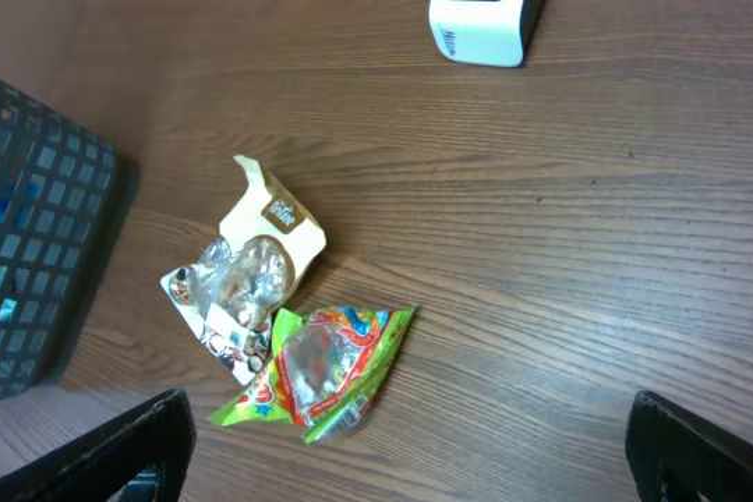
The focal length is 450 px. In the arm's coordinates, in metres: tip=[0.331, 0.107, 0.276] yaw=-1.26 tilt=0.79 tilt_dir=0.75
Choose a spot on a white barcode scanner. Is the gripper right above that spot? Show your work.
White barcode scanner: at (484, 28)
Spot straight below the gripper: (553, 384)
Error right in the picture ≈ -0.031 m
Error up in the picture ≈ 0.300 m
Picture right, in the arm's axes = (cos(yaw), sin(yaw)) = (cos(-1.26), sin(-1.26)) = (0.306, -0.952)
Picture up, in the arm's axes = (-sin(yaw), cos(yaw)) = (0.952, 0.306)
Move = error right * picture right + error up * picture up = -0.031 * (0.306, -0.952) + 0.300 * (0.952, 0.306) = (0.276, 0.121) m
Goal = tip + move = (0.331, 0.107) + (0.276, 0.121) = (0.607, 0.228) m
Distance to move = sqrt(0.276^2 + 0.121^2) = 0.301 m
Lined up (within 0.02 m)? 0.301 >= 0.02, so no
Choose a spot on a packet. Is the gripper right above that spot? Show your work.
Packet: at (226, 292)
Spot straight below the gripper: (553, 384)
Error right in the picture ≈ -0.314 m
Error up in the picture ≈ 0.086 m
Picture right, in the arm's axes = (cos(yaw), sin(yaw)) = (cos(-1.26), sin(-1.26)) = (0.306, -0.952)
Picture up, in the arm's axes = (-sin(yaw), cos(yaw)) = (0.952, 0.306)
Move = error right * picture right + error up * picture up = -0.314 * (0.306, -0.952) + 0.086 * (0.952, 0.306) = (-0.014, 0.325) m
Goal = tip + move = (0.331, 0.107) + (-0.014, 0.325) = (0.317, 0.432) m
Distance to move = sqrt((-0.014)^2 + 0.325^2) = 0.325 m
Lined up (within 0.02 m)? 0.325 >= 0.02, so no
